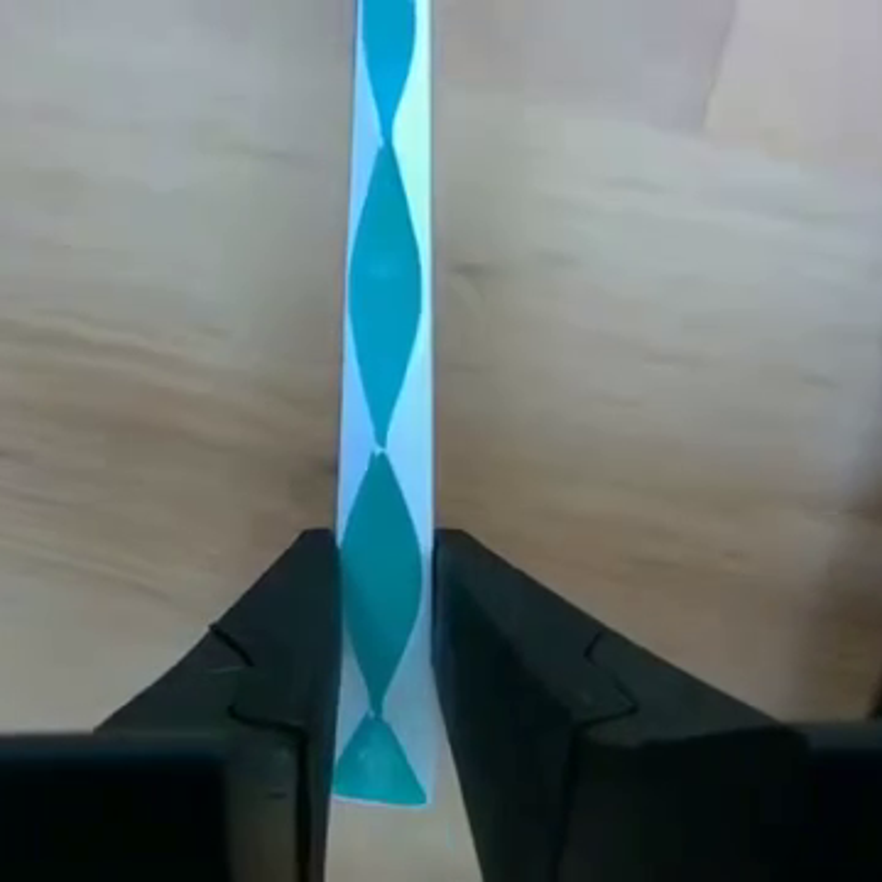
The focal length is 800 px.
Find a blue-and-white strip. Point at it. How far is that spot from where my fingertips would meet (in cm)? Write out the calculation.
Where the fingertips would meet: at (403, 573), depth ≈ 10.9 cm
Blue-and-white strip: at (383, 295), depth ≈ 9.8 cm
Ahead = object depth − fingertip depth = 9.8 − 10.9 = -1.1 cm
Right of the fingertips ≈ -0.3 cm
Down from the fingertips ≈ -3.6 cm
Total distance = √(ahead² + right² + down²) = √((-1.1)² + (-0.3)² + (-3.6)²) = 3.8 cm
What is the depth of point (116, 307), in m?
0.114
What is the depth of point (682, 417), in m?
0.109
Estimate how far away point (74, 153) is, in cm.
11.1
